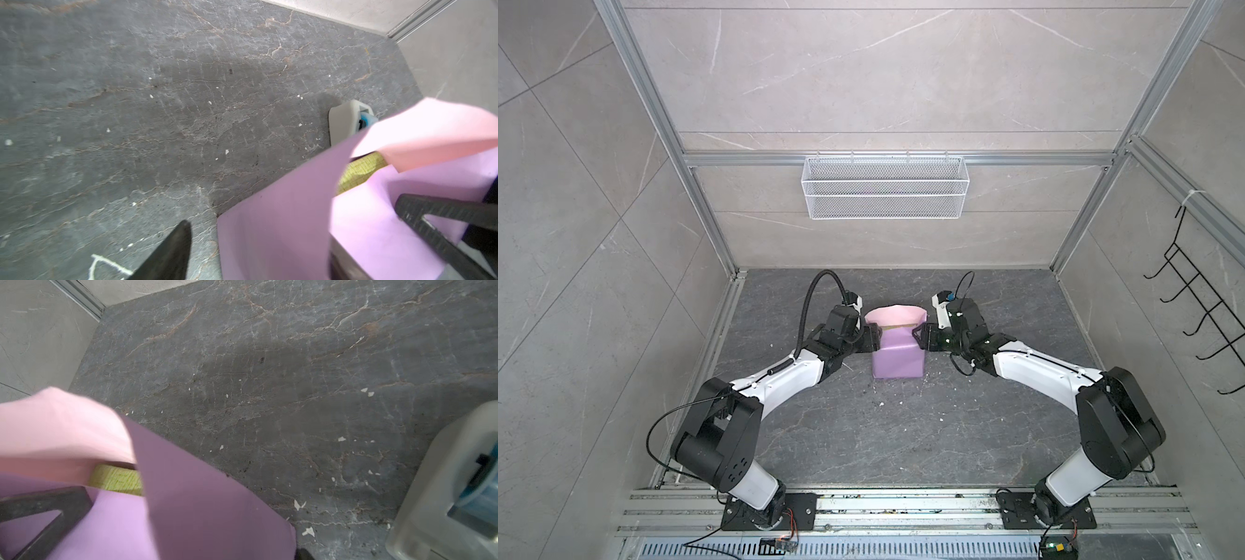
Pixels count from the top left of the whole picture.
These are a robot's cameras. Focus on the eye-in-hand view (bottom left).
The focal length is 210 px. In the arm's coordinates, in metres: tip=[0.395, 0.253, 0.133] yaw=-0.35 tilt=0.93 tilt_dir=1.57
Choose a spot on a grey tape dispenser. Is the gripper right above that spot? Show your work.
Grey tape dispenser: pixel (455, 525)
Spot straight below the gripper: (290, 541)
Offset right in the picture ≈ 0.113 m
Offset up in the picture ≈ 0.011 m
Picture right, in the arm's axes = (cos(yaw), sin(yaw)) = (cos(-0.35), sin(-0.35)) = (0.939, -0.343)
Picture up, in the arm's axes = (-sin(yaw), cos(yaw)) = (0.343, 0.939)
Move = offset right × picture right + offset up × picture up = 0.113 × (0.939, -0.343) + 0.011 × (0.343, 0.939) = (0.110, -0.028) m
Goal = tip + move = (0.395, 0.253) + (0.110, -0.028) = (0.505, 0.225) m
Length of the move = √(0.110² + (-0.028)²) = 0.114 m
Lined up (within 0.02 m)? 0.114 ≥ 0.02, so no
